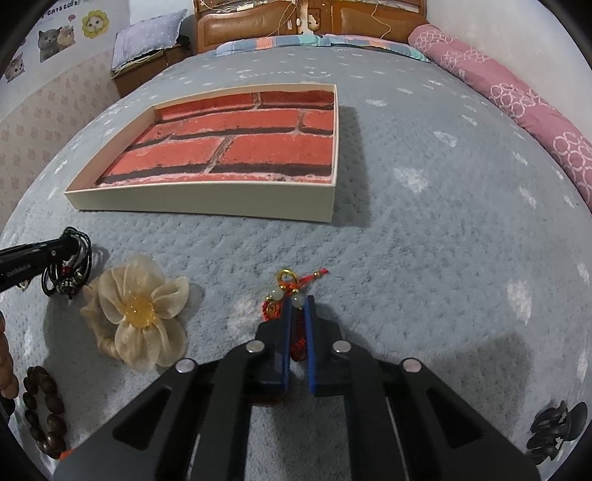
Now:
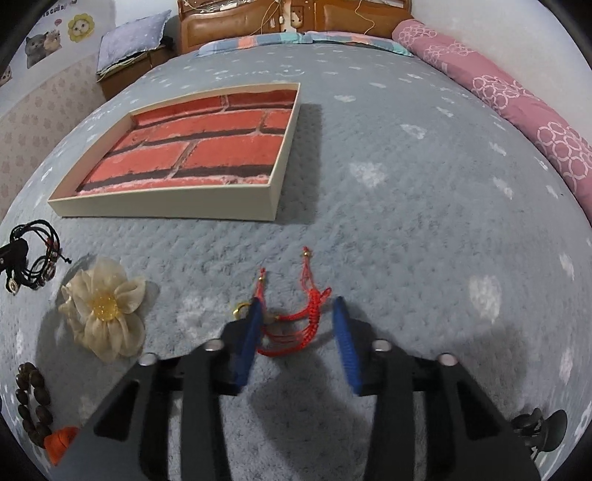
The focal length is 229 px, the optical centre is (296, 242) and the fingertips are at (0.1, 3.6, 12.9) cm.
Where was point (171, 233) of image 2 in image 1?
[214, 231]
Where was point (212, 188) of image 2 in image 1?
[262, 184]
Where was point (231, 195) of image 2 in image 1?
[285, 193]
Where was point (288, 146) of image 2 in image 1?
[338, 147]
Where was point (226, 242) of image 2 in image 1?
[280, 242]
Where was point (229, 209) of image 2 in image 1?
[283, 207]
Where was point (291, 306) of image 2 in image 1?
[353, 310]
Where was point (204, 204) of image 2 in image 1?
[253, 201]
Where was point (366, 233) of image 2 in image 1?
[418, 238]
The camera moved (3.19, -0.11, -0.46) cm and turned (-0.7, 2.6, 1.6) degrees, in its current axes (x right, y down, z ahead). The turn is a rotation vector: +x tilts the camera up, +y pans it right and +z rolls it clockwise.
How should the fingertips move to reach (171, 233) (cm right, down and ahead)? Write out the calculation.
Same point in image 1: (214, 231)
Lens distortion: too large to triangulate
Depth by eye ≈ 16.4 cm
Right of the camera ≈ -10.1 cm
Down from the camera ≈ -0.8 cm
Offset = (right, down, depth) - fingertips = (-10.1, -0.8, 16.4) - (0.1, 3.6, 12.9) = (-10.2, -4.4, 3.5) cm
If I closed now, would that point be between the fingertips? no
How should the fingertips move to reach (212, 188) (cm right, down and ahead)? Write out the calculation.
Same point in image 1: (262, 184)
Lens distortion: too large to triangulate
Depth by eye ≈ 14.0 cm
Right of the camera ≈ -5.6 cm
Down from the camera ≈ -3.5 cm
Offset = (right, down, depth) - fingertips = (-5.6, -3.5, 14.0) - (0.1, 3.6, 12.9) = (-5.7, -7.1, 1.1) cm
If I closed now, would that point be between the fingertips? no
